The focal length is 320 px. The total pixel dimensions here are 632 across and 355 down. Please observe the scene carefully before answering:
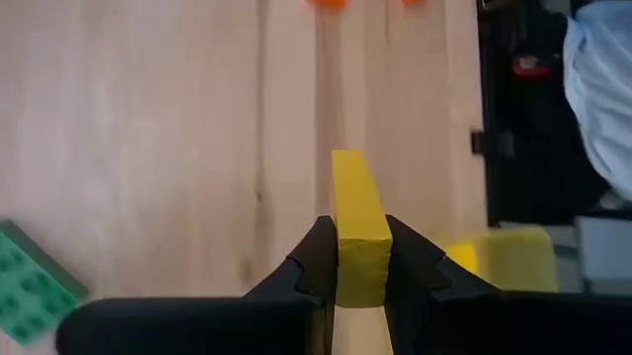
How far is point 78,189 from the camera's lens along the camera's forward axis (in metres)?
0.193

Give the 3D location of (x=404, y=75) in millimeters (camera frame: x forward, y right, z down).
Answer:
(292, 79, -96)

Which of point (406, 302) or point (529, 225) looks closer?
point (406, 302)

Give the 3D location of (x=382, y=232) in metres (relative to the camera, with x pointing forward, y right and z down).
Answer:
(0.084, 0.017, 0.014)

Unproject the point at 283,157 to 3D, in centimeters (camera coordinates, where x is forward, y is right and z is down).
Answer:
(24.3, -2.6, -1.8)

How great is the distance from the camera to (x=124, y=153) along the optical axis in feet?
0.668

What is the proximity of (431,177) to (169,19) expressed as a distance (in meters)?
0.246

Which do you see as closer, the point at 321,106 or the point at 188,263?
the point at 188,263

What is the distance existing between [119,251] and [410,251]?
0.193m

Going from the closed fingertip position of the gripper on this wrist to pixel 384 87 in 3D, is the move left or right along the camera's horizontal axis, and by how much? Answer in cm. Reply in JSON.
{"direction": "right", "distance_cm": 4.8}

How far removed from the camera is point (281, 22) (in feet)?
0.822

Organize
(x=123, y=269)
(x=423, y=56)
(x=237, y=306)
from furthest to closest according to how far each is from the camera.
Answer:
1. (x=423, y=56)
2. (x=123, y=269)
3. (x=237, y=306)

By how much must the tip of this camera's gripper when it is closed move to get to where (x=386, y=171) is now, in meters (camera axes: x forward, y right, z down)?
(0.168, 0.049, -0.027)

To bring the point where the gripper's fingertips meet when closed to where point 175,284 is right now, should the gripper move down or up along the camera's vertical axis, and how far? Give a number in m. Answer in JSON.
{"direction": "down", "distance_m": 0.049}

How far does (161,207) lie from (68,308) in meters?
0.072

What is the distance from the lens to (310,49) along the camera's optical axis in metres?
0.258

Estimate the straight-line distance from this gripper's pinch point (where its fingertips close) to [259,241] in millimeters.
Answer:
136

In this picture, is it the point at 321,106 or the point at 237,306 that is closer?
the point at 237,306

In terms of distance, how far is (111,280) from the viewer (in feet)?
0.643

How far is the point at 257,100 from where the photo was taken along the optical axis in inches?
9.39

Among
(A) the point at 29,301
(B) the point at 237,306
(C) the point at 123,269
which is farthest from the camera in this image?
(C) the point at 123,269

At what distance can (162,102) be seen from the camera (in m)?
0.214

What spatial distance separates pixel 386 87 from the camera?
0.284 meters

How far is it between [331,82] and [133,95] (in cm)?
14.5

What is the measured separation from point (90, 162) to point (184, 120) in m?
0.062

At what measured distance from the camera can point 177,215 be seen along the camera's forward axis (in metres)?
0.213

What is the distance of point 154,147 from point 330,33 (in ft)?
0.543
